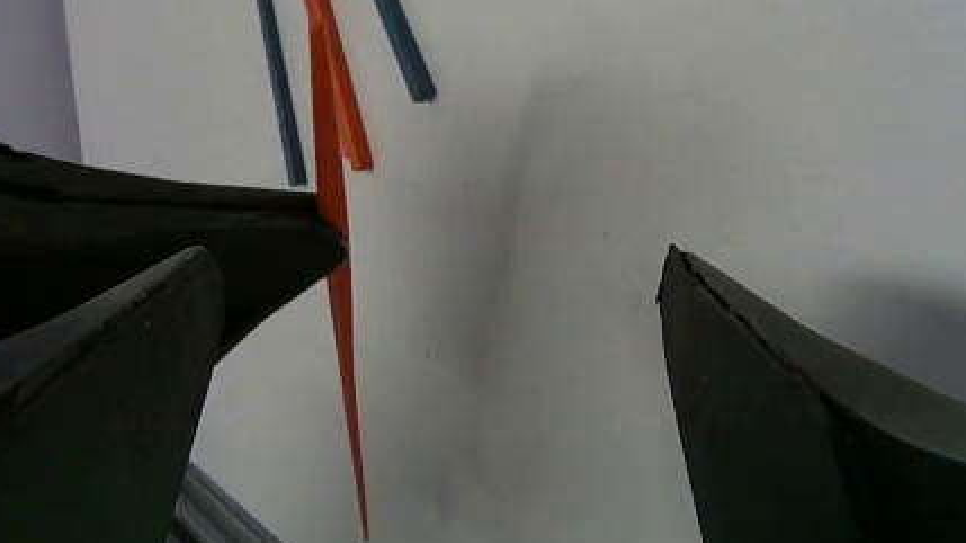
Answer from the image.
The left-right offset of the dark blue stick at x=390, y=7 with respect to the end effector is 25 mm left.
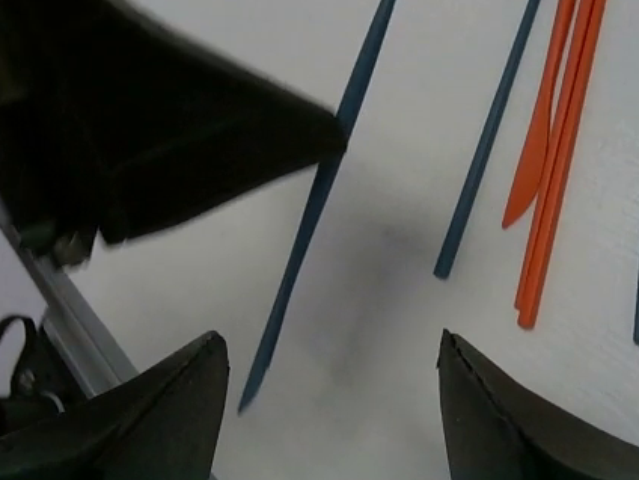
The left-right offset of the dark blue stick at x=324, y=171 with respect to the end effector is 6 mm left.
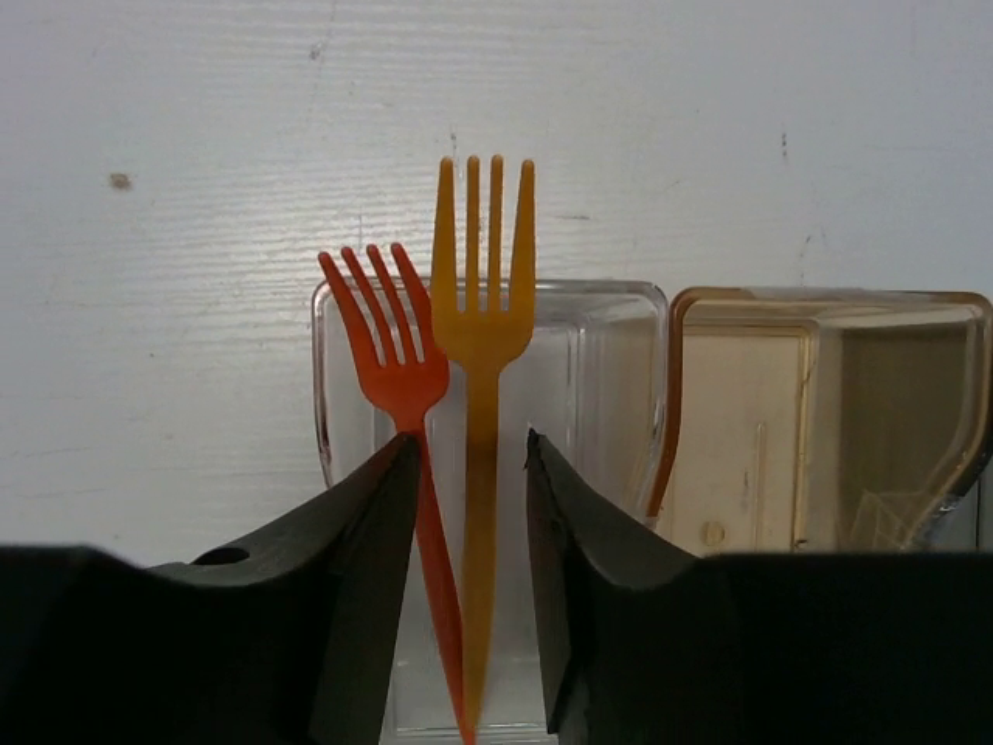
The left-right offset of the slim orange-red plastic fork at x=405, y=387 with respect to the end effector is 17 mm left.
